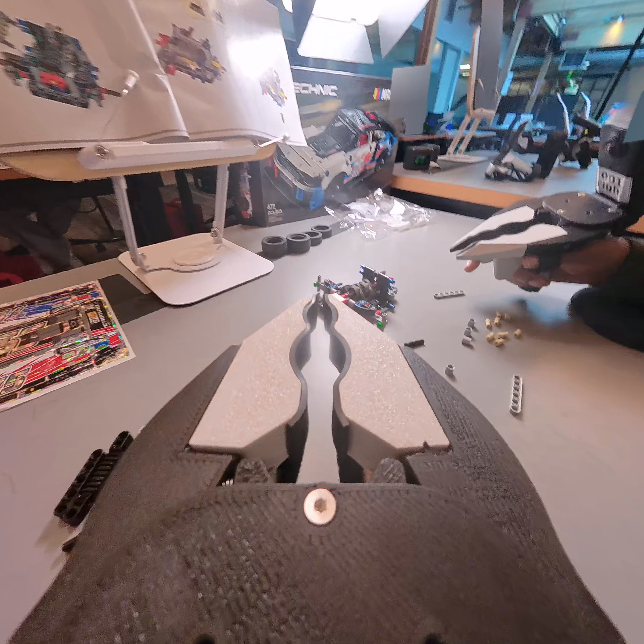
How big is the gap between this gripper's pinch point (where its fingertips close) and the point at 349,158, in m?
0.586

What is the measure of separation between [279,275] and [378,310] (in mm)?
174

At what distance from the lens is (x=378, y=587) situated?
0.041 meters

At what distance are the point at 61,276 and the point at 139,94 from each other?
0.279 metres

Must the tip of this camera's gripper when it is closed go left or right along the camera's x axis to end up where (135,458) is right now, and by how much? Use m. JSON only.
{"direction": "left", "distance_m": 0.043}

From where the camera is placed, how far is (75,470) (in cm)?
18.3

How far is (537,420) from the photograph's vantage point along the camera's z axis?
22.3 cm

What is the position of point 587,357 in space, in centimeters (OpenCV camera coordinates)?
(27.8, 3.7, 28.3)

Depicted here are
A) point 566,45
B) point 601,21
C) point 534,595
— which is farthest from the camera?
point 566,45

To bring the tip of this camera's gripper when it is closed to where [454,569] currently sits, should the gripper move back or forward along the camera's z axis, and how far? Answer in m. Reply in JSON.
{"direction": "back", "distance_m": 0.110}

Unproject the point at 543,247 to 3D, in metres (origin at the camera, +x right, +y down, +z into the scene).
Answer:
(0.228, -0.077, 0.278)

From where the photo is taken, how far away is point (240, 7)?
1.176 feet

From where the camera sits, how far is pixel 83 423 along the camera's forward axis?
21.2 centimetres

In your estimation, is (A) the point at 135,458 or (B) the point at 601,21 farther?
(B) the point at 601,21

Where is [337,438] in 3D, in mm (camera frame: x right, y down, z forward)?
(11, 85, 197)

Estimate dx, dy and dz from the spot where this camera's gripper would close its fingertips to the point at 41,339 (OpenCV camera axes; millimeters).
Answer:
(-295, 33, 132)

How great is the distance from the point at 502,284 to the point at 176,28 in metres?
0.517

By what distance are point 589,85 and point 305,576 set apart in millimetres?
7106

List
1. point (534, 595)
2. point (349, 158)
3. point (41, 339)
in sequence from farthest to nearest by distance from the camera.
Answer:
1. point (349, 158)
2. point (41, 339)
3. point (534, 595)

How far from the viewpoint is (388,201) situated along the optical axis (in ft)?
2.046

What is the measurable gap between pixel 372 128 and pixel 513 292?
1.579 feet

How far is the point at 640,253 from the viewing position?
29.9 cm

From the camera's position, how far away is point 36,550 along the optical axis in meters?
0.150

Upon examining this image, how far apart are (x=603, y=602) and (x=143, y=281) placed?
50.5cm

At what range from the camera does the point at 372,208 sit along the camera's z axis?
0.638 metres

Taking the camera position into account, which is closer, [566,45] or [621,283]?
[621,283]

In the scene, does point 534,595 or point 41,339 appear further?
point 41,339
